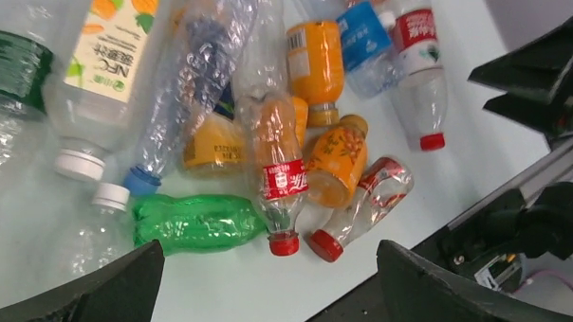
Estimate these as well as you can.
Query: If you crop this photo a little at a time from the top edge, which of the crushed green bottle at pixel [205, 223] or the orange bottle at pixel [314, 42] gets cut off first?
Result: The orange bottle.
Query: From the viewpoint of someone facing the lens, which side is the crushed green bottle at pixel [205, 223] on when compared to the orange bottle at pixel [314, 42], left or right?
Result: Right.
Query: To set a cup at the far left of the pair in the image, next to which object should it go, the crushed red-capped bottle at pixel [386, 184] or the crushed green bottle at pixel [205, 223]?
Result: The crushed green bottle.
